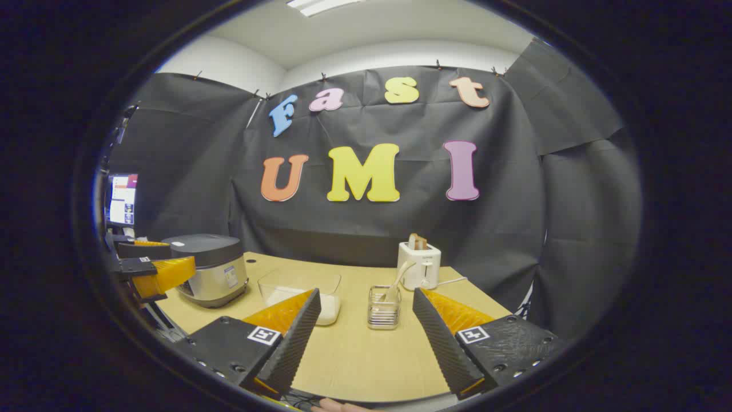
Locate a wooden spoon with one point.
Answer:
(394, 281)

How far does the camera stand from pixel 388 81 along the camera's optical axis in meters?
0.839

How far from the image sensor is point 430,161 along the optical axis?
76.4 centimetres

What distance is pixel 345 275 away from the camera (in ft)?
2.473

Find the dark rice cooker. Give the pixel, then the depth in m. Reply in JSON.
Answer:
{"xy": [209, 269], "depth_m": 0.313}

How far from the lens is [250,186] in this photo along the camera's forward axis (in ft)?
3.393

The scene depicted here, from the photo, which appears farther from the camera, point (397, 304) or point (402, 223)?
point (402, 223)

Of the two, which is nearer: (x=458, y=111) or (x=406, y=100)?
(x=458, y=111)

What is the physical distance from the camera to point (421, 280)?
0.575 m

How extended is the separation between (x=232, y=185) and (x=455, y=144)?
139.5 cm

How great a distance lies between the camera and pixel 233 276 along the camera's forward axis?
393mm

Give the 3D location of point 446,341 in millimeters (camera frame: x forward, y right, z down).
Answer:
(68, 41, 65)

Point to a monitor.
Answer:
(123, 199)

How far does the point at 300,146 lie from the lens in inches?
39.06

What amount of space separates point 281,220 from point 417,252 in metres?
0.744

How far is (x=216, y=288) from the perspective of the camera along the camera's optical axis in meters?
0.322

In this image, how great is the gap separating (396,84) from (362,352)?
1352mm

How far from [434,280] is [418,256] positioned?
0.395ft

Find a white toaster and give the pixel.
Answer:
(419, 263)

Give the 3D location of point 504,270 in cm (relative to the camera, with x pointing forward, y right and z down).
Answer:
(65.7, 64.2, 24.1)

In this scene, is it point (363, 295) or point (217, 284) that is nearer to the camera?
point (217, 284)

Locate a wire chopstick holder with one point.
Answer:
[383,309]
